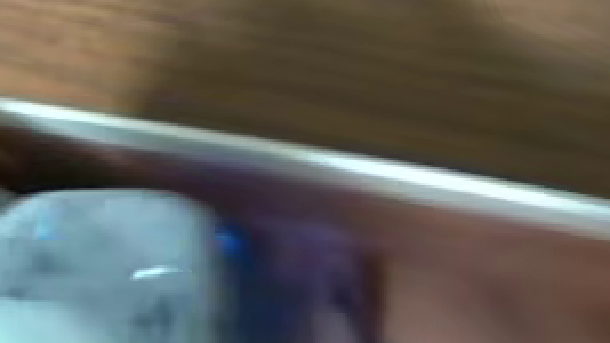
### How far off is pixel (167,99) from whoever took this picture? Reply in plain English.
I'd say 21.7 cm.

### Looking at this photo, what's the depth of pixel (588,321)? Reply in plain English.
Its depth is about 17.5 cm.

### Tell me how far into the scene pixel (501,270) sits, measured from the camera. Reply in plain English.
I'd estimate 17.9 cm.

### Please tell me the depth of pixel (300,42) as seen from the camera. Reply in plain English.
21.3 cm, roughly.

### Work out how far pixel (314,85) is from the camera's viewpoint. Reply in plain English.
Maybe 20.8 cm.

